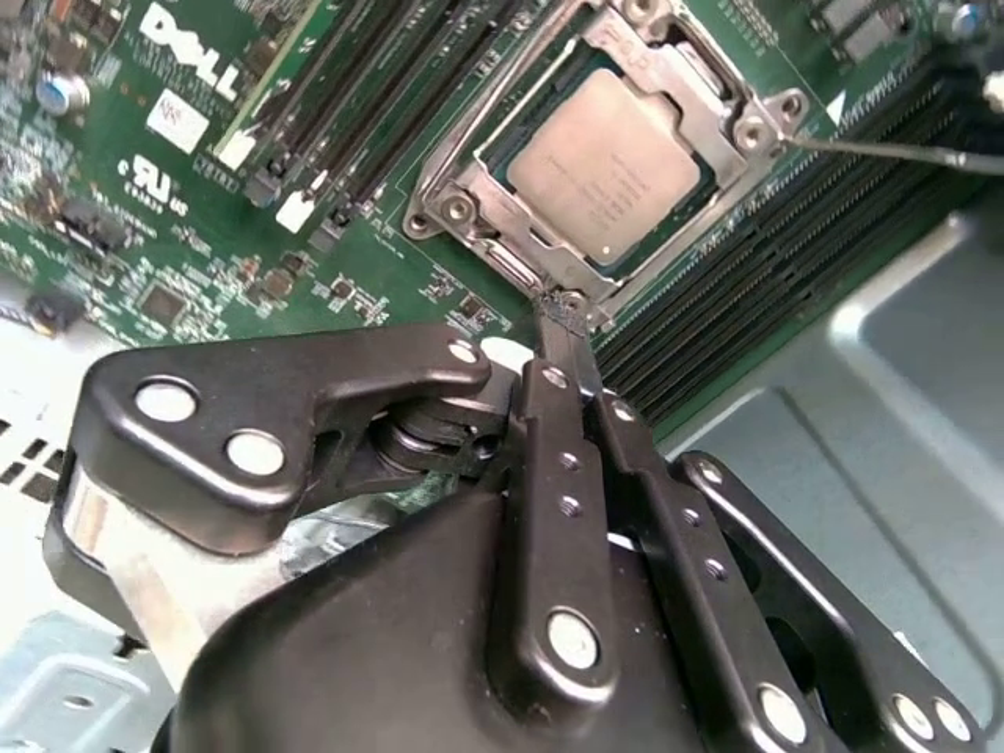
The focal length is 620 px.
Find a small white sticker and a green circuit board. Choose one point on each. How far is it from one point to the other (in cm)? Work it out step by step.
Small white sticker: at (173, 113), depth ≈ 16.6 cm
Green circuit board: at (203, 212), depth ≈ 18.1 cm
Offset across the image ≈ 2.3 cm
Depth offset = 18.1 - 16.6 = 1.5 cm
Total distance = √(offset across the image² + depth offset²) = √(2.3² + 1.5²) = 2.7 cm
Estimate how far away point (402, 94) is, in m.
0.16
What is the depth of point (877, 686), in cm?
8.5
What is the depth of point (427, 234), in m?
0.18
